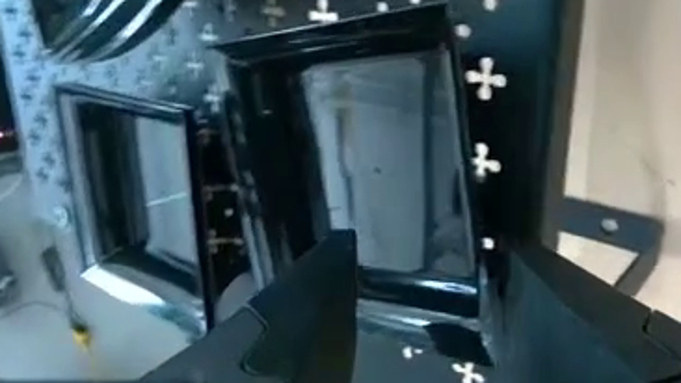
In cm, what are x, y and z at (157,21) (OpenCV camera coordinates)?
(-4.0, -3.7, 13.3)

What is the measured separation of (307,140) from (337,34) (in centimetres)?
2.6

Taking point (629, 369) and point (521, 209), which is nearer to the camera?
point (629, 369)

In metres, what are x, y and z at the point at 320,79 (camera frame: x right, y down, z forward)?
(-0.004, -0.024, 0.130)

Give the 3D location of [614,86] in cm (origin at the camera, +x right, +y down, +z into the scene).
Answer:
(10.5, -4.0, 22.1)

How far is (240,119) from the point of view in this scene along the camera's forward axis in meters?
0.134

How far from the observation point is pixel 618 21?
21.3 cm

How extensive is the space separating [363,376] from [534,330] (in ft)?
0.247

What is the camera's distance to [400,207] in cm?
12.8

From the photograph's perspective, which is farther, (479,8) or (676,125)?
(676,125)

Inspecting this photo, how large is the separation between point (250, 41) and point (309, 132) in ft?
0.077

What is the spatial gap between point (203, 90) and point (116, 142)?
3.4cm

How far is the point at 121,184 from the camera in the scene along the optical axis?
18.2 centimetres

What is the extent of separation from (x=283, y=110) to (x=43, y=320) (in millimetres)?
3316

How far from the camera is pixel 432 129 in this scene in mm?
117

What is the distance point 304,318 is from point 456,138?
0.055 meters

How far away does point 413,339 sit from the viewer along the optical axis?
13.8cm

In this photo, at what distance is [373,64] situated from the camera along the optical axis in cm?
12.1

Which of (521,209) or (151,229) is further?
(151,229)

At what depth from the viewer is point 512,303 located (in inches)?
3.79

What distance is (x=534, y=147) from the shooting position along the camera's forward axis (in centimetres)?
10.5

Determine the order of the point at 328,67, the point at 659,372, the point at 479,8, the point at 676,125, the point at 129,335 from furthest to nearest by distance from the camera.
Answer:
the point at 129,335
the point at 676,125
the point at 328,67
the point at 479,8
the point at 659,372

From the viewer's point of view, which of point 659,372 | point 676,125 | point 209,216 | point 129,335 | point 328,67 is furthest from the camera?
point 129,335
